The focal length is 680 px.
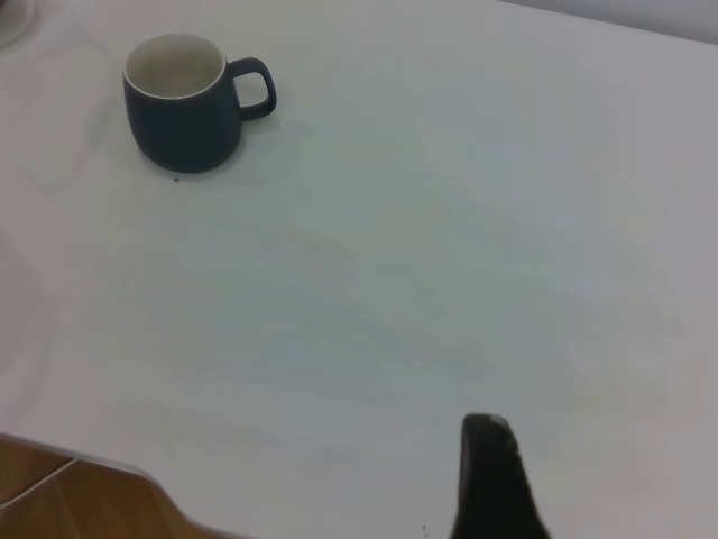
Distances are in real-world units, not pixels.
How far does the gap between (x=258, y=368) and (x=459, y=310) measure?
16.2 centimetres

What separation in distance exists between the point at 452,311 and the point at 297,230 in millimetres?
144

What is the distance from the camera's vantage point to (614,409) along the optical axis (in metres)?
0.497

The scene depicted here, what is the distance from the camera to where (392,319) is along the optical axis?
529 mm

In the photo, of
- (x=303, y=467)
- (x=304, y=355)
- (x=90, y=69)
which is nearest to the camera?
(x=303, y=467)

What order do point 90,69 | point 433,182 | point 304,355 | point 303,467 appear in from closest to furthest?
point 303,467 < point 304,355 < point 433,182 < point 90,69

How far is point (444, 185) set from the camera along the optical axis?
0.599 metres

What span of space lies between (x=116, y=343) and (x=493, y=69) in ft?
1.433

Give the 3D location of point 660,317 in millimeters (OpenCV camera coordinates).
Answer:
(240, 33, 538)

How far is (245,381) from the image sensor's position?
498mm

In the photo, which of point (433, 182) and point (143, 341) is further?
point (433, 182)

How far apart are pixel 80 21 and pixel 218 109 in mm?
244

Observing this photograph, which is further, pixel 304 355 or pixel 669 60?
pixel 669 60

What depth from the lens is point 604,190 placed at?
1.976ft

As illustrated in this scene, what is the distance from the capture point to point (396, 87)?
2.162 feet

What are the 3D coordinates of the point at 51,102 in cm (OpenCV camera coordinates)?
(-27.6, -15.8, 63.1)

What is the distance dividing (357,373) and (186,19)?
1.377ft

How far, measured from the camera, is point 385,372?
1.659 feet

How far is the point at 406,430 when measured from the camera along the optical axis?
48.3cm

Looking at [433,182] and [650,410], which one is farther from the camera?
[433,182]

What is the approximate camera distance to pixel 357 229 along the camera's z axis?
57.1cm

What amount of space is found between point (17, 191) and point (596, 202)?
0.493 metres

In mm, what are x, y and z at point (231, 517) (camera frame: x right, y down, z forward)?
(-79, 158, 449)
